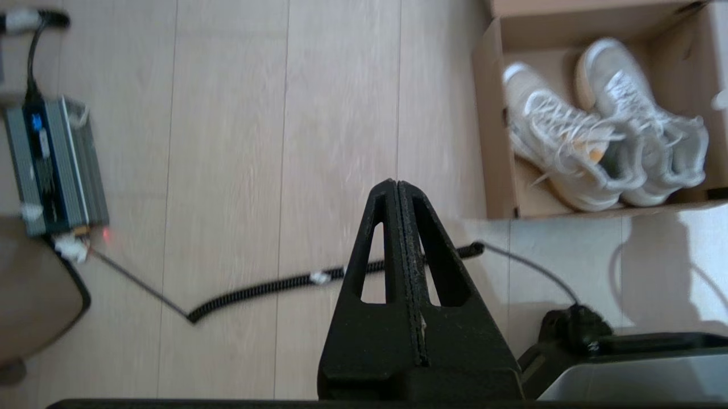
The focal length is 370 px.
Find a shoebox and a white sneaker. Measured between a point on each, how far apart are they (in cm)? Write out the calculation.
Shoebox: pixel (542, 32), depth ≈ 59.9 cm
White sneaker: pixel (612, 86), depth ≈ 60.8 cm
Difference in the image plane ≈ 14.9 cm
Depth difference = 60.8 − 59.9 = 0.9 cm
Straight-line distance = √(difference in the image plane² + depth difference²) = √(14.9² + 0.9²) = 14.9 cm
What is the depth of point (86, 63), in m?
0.653
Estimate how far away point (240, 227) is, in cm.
65.4
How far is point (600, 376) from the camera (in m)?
0.409
